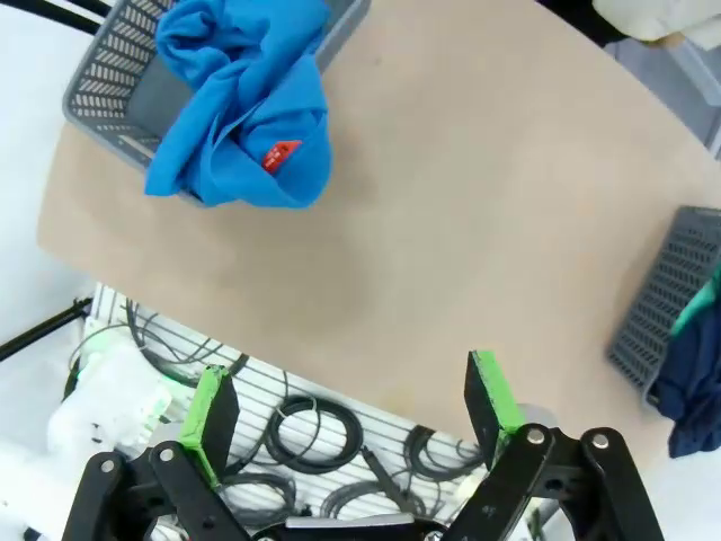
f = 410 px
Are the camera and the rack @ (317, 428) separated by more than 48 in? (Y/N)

N.

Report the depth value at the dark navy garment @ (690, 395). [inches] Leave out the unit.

15.5

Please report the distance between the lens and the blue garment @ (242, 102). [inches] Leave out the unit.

13.4

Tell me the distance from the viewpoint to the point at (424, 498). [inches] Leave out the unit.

31.8

